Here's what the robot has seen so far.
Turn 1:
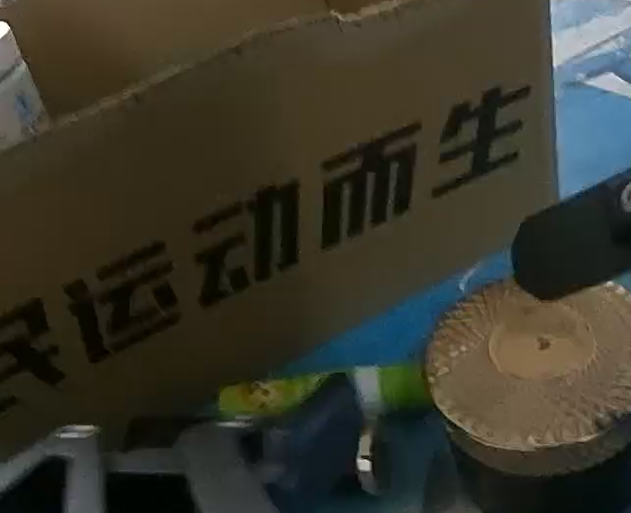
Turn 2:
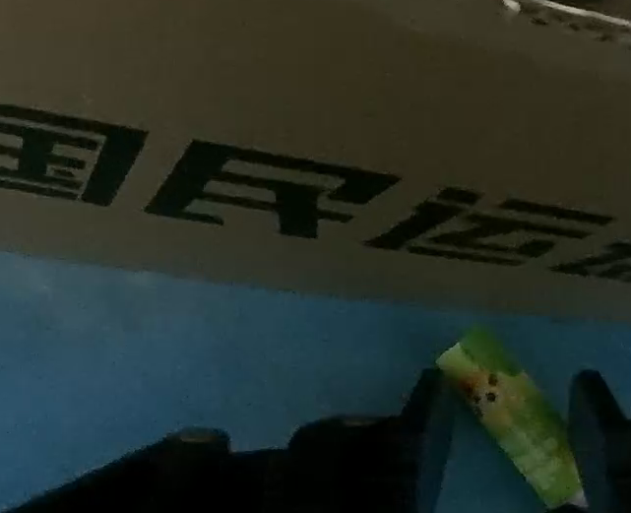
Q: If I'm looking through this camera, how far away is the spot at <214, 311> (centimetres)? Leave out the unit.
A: 17.6
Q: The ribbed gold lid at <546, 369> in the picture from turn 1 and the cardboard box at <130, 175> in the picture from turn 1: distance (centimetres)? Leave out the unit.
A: 11.7
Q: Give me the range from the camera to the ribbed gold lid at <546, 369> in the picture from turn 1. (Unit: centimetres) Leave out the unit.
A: 16.0
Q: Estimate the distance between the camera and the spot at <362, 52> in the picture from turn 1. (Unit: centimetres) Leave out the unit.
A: 19.6
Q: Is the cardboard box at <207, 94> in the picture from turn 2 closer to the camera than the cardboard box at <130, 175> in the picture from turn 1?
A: Yes
